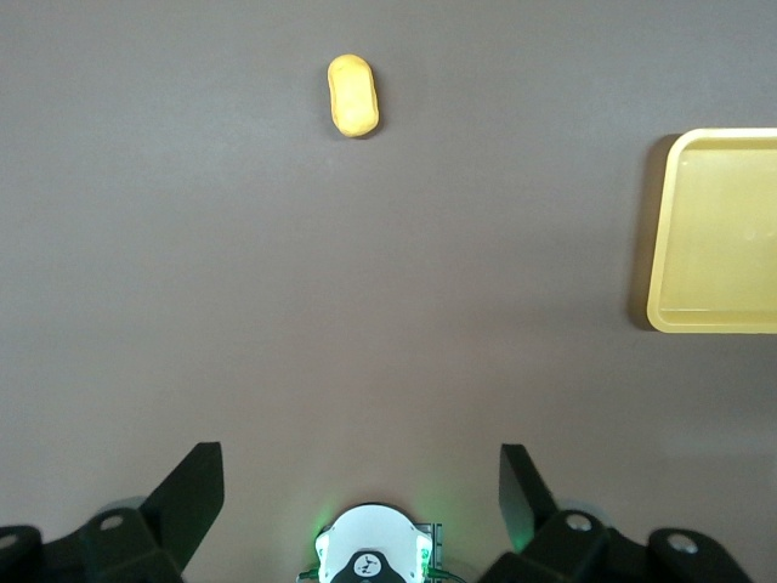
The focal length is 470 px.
The real-world width of the potato at (353, 96) is close to six centimetres.
Going straight from the potato at (353, 96) to the tray at (662, 243) covers forty-three centimetres.
